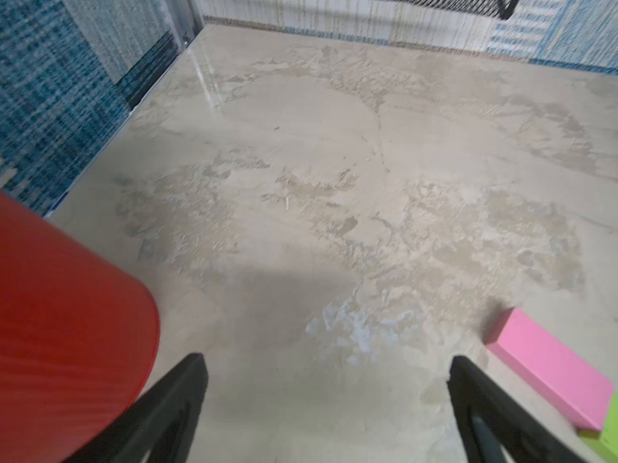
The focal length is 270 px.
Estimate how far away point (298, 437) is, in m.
0.142
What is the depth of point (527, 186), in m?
0.236
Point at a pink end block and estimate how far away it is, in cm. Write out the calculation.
Location: (569, 382)
Edge pixels: (536, 391), (570, 349)
Apparent span = √((570 - 536)² + (391 - 349)²) = 54 px
Physical span ≈ 3.0 cm
Distance = focal length · physical span / apparent span = 270 · 3.0 / 54 = 15.0 cm
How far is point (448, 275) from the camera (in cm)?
19.1
